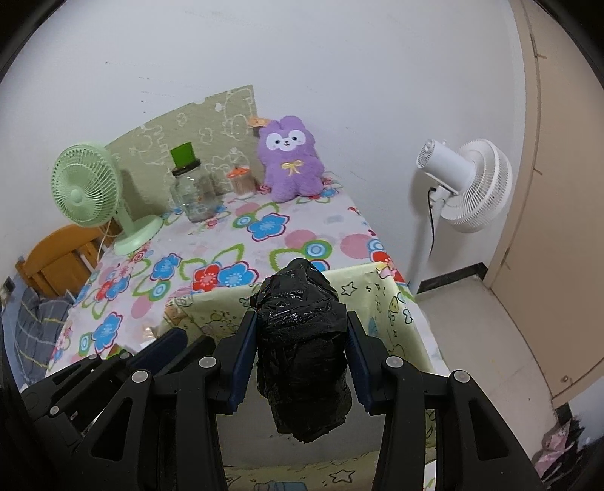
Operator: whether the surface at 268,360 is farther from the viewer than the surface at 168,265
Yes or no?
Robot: No.
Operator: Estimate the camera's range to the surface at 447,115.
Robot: About 533 millimeters.
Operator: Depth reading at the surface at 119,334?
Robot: Depth: 287 millimeters.
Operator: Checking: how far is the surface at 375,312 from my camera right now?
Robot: Approximately 196 millimeters.
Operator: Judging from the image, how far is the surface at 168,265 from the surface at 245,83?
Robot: approx 468 millimeters
